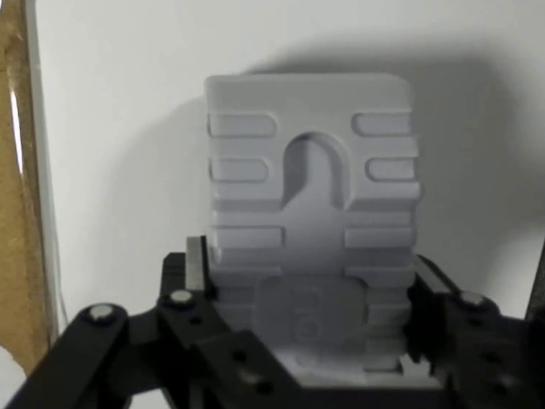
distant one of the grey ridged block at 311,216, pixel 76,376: grey ridged block at 311,216
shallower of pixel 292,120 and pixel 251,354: pixel 251,354
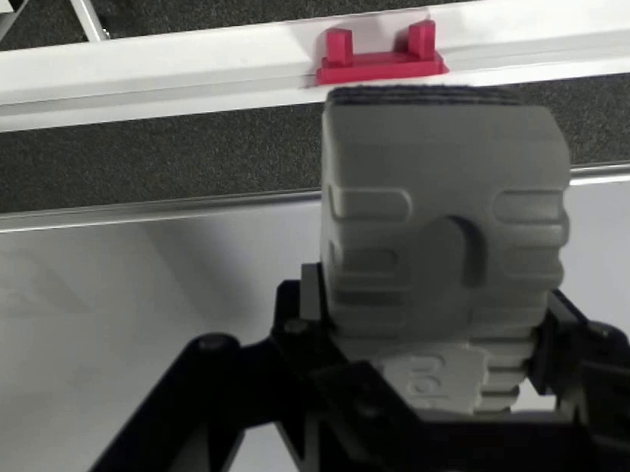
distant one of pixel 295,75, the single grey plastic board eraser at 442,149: pixel 295,75
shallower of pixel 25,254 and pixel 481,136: pixel 481,136
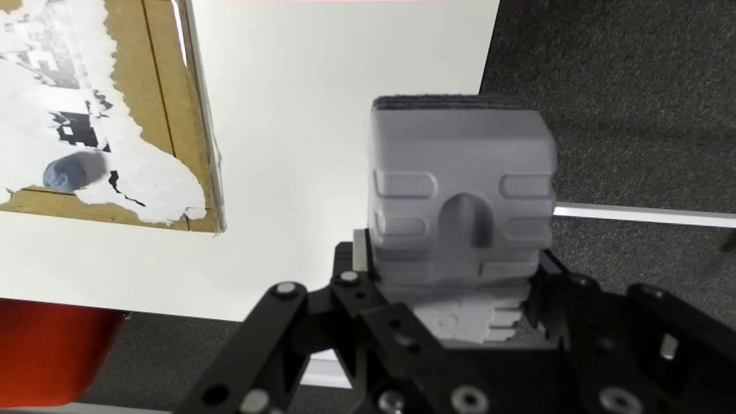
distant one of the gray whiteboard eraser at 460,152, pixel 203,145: pixel 203,145
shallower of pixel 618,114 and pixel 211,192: pixel 211,192
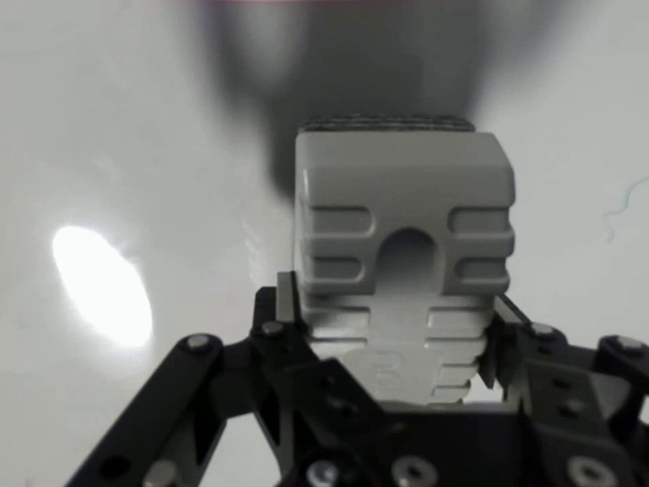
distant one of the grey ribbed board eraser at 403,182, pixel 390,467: grey ribbed board eraser at 403,182
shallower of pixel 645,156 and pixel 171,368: pixel 171,368
